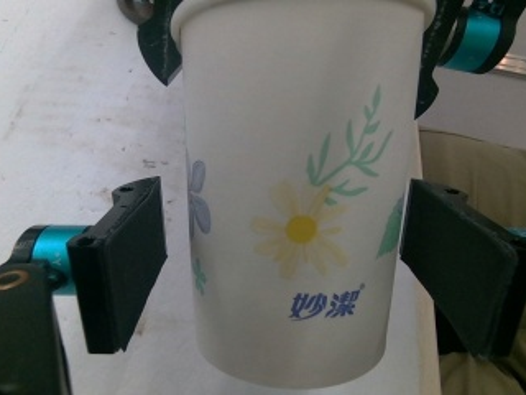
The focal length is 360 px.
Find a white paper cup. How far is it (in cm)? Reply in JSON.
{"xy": [301, 66], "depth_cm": 5.6}
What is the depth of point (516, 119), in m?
1.068
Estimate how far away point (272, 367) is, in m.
0.075
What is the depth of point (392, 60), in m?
0.059
